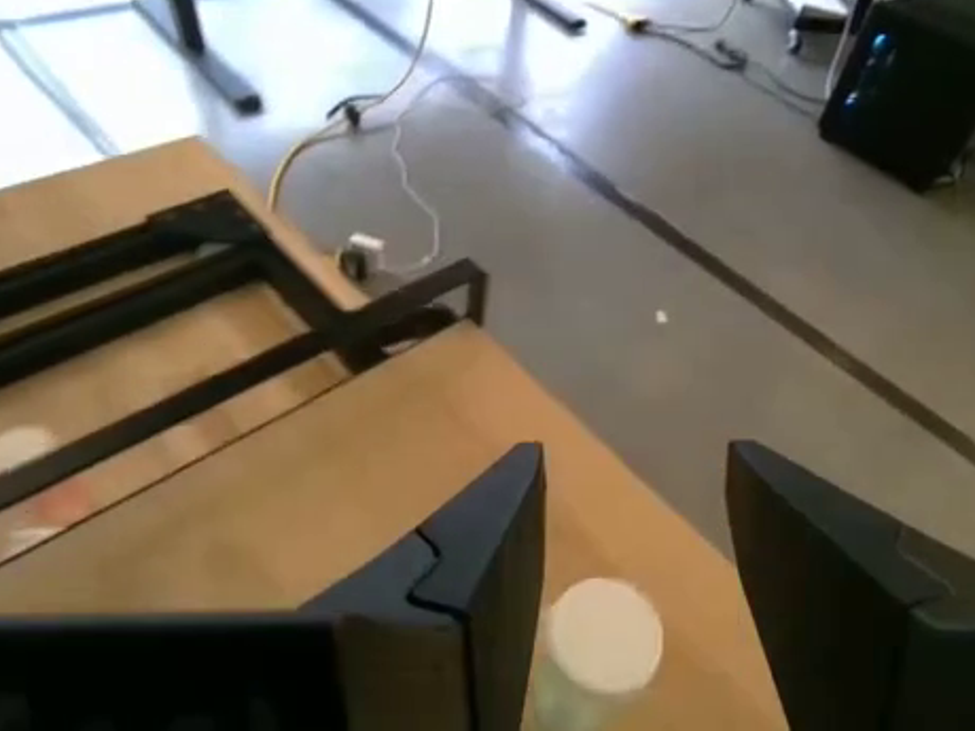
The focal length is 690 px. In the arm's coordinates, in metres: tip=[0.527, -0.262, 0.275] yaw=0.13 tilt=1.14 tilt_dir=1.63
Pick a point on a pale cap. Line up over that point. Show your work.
Pale cap: pixel (600, 630)
Spot straight below the gripper: (587, 631)
Gap right in the image ≈ 0.003 m
Gap up in the image ≈ 0.001 m
Image right, in the arm's axes = (cos(yaw), sin(yaw)) = (cos(0.13), sin(0.13)) = (0.992, 0.130)
Image up, in the arm's axes = (-sin(yaw), cos(yaw)) = (-0.130, 0.992)
Move = gap right × image right + gap up × image up = 0.003 × (0.992, 0.130) + 0.001 × (-0.130, 0.992) = (0.003, 0.001) m
Goal = tip + move = (0.527, -0.262) + (0.003, 0.001) = (0.530, -0.261) m
Length of the move = √(0.003² + 0.001²) = 0.003 m
Lined up already (within 0.02 m)? 0.003 < 0.02, so yes
